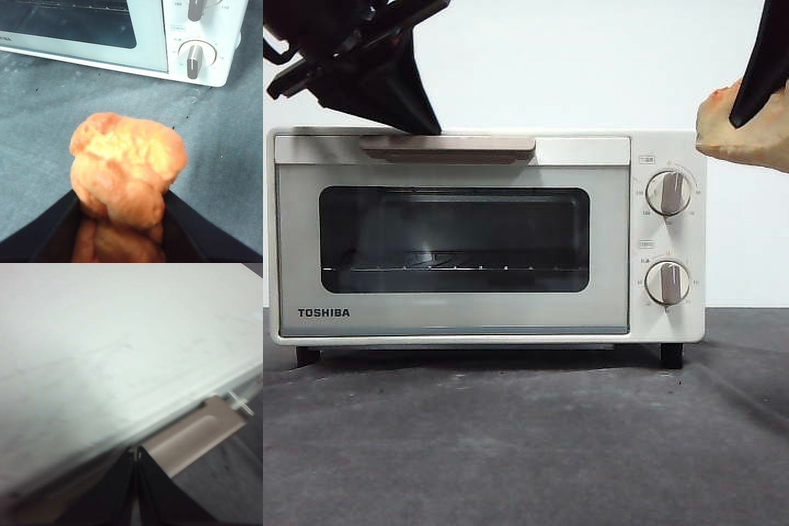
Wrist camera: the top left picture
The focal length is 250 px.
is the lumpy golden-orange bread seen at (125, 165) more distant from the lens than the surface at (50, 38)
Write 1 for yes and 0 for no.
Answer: 0
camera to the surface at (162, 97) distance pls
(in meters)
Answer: It's roughly 0.330 m from the lens.
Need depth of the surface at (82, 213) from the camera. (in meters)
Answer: Maybe 0.110 m.
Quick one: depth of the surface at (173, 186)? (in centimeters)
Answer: The surface at (173, 186) sits about 28.0 cm away.
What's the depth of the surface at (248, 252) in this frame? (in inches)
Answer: Its depth is about 2.8 in.
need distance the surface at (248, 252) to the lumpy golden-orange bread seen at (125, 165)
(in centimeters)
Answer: Estimated: 5.4 cm.
